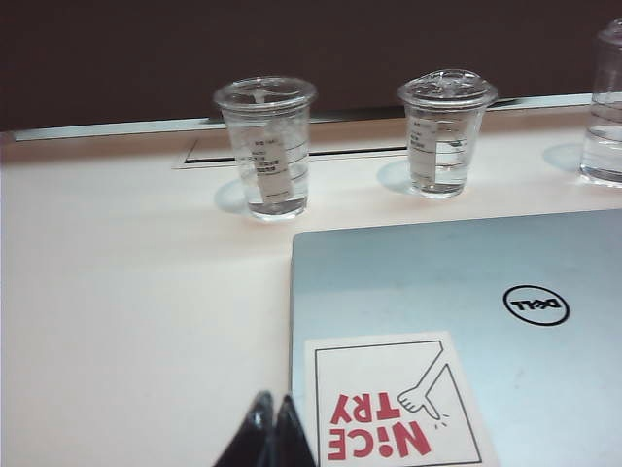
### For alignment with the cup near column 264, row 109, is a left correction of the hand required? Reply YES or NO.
YES

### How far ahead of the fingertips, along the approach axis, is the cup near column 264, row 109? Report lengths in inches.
12.7 inches

